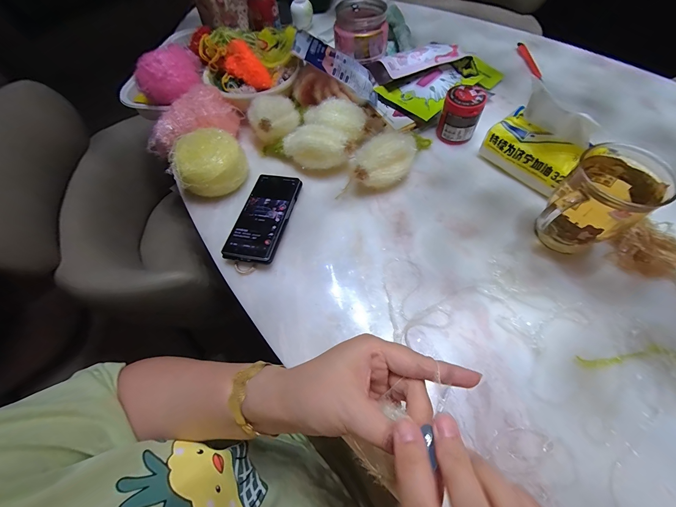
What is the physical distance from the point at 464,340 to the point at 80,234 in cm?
90.9

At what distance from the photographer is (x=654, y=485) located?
0.274m

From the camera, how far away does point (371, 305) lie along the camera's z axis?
383 mm

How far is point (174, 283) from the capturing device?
0.551 metres

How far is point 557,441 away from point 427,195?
34.4cm

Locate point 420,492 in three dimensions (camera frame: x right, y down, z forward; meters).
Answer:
(0.041, 0.119, 0.144)

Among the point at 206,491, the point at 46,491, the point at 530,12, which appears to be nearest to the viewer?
the point at 46,491

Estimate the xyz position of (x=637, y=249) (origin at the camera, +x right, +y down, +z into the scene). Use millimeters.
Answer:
(392, -6, 376)

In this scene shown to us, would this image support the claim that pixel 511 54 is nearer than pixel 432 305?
No

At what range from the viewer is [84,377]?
0.289m

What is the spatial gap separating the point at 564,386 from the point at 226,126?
24.79 inches

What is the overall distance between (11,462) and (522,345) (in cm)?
46.4

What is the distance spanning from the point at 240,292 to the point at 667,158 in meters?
0.721

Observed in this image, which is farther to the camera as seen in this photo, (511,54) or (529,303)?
(511,54)

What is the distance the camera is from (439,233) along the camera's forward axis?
42.7 centimetres

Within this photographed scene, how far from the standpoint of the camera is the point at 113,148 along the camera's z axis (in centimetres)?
87.0

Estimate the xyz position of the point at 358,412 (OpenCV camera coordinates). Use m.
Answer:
(0.013, 0.102, 0.185)

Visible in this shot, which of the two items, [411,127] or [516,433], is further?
[411,127]

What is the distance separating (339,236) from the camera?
1.434 feet

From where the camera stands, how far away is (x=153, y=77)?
1.756ft

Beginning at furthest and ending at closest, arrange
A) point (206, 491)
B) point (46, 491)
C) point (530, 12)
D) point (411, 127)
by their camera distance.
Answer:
point (530, 12), point (411, 127), point (206, 491), point (46, 491)

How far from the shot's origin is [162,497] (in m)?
0.214

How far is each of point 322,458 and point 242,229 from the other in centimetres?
38.0
